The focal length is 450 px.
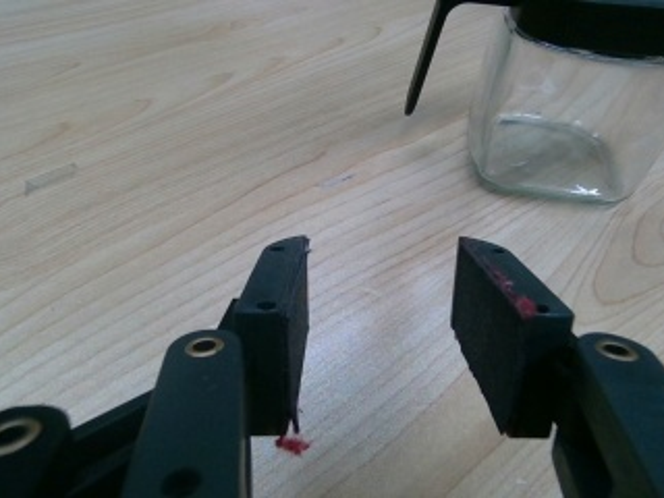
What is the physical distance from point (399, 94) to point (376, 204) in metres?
0.09

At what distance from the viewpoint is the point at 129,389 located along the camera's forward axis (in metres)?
0.14

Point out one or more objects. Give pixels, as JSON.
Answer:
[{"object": "glass jar", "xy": [571, 125]}]

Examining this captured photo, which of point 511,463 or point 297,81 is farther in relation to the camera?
point 297,81

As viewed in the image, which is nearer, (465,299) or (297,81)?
(465,299)

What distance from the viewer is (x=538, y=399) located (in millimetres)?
75

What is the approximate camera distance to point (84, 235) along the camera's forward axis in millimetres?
177

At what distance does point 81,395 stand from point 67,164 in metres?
0.12

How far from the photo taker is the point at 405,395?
0.14m

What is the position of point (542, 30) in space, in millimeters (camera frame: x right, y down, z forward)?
(70, -73, 148)

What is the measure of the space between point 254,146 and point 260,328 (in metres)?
0.16

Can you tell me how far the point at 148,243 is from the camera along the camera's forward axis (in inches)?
6.87

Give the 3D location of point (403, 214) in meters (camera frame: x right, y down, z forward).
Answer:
(0.030, -0.014, 0.189)

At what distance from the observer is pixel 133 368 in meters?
0.14

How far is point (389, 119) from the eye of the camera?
0.778ft

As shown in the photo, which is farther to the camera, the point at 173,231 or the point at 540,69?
the point at 173,231

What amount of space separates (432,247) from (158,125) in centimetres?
15.0

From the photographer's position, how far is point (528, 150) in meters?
0.18
